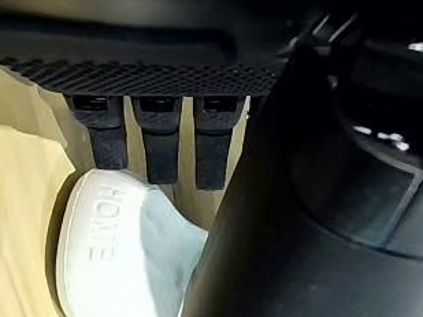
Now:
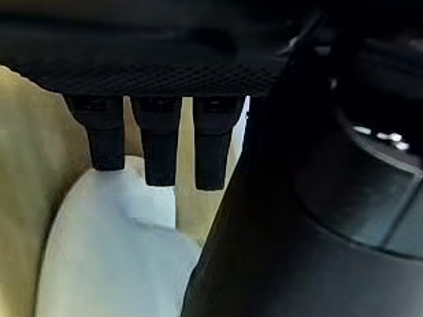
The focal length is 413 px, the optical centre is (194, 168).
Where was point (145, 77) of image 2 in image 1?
on the gripper
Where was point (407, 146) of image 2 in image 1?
on the gripper
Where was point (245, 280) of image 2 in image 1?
on the gripper
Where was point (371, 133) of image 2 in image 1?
on the gripper
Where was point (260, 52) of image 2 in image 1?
on the gripper
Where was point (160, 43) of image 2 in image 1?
on the gripper
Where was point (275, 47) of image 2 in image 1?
on the gripper
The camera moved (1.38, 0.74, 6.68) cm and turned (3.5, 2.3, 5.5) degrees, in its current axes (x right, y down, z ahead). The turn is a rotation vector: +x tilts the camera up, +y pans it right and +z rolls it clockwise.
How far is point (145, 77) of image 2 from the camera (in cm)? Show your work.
Same point in image 1: it moves with the camera, so can't triangulate
Depth ≈ 8.5 cm
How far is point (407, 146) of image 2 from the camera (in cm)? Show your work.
Same point in image 1: it moves with the camera, so can't triangulate
Depth ≈ 4.7 cm
